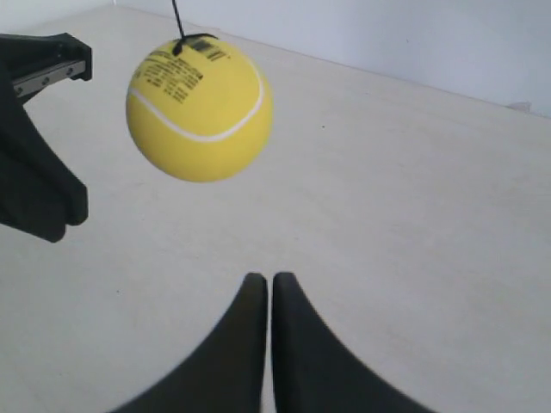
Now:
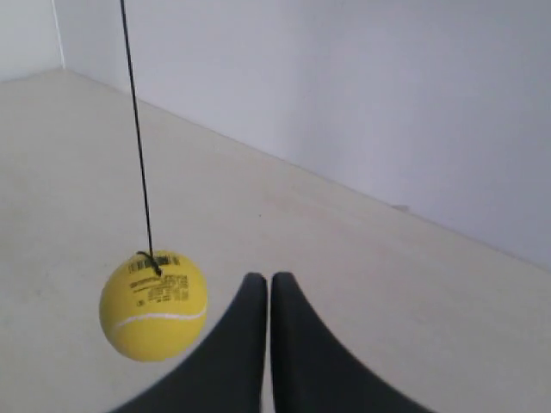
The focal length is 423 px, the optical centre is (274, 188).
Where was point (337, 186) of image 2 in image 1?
[426, 90]
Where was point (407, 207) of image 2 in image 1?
[527, 105]
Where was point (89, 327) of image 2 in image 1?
[115, 257]
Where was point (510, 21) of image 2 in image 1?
out of view
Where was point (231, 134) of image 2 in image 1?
[290, 46]
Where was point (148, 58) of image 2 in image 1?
out of view
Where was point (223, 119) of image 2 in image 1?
[280, 27]
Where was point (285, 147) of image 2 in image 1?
[356, 49]
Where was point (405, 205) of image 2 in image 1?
[524, 101]
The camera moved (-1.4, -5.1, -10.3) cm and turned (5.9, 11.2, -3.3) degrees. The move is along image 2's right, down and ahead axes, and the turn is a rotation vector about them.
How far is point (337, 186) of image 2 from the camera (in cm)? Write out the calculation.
Match in image 1: (426, 90)
Lens distortion: small
Without the rotation = (426, 90) rotated by (-5.9, -11.2, 3.3) degrees = (340, 145)
Shift in y = 145 - 186 = -41 px
Pixels from centre = 145 - 188 = -43 px
Depth = (focal length * move down - pixels from centre * move ahead) / shift = (423 * (-5.1) - (-43) * (-10.3)) / (-41) = (-2157.3 - 442.9) / (-41) = -2600.2 / (-41) = 63.4 cm
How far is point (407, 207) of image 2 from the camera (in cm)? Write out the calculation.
Match in image 1: (527, 105)
Lens distortion: small
Without the rotation = (527, 105) rotated by (-5.9, -11.2, 3.3) degrees = (426, 166)
Shift in y = 166 - 207 = -41 px
Pixels from centre = 166 - 188 = -22 px
Depth = (focal length * move down - pixels from centre * move ahead) / shift = (423 * (-5.1) - (-22) * (-10.3)) / (-41) = (-2157.3 - 226.6) / (-41) = -2383.9 / (-41) = 58.1 cm
